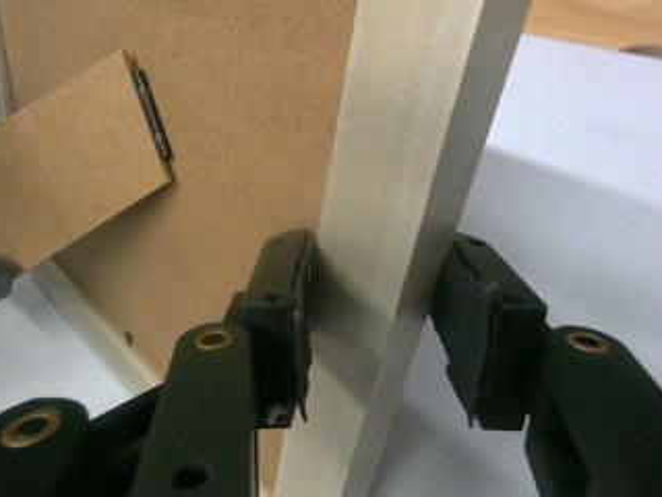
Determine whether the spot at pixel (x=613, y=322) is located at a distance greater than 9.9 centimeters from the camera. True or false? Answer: true
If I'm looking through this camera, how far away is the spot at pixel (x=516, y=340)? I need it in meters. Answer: 0.073 meters
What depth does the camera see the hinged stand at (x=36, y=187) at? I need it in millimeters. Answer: 175 millimeters
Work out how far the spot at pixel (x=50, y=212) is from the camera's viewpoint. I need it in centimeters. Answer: 17.6 centimeters
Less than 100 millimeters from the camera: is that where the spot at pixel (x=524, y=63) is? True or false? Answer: false
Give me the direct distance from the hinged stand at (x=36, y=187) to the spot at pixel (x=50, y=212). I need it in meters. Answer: 0.011 meters
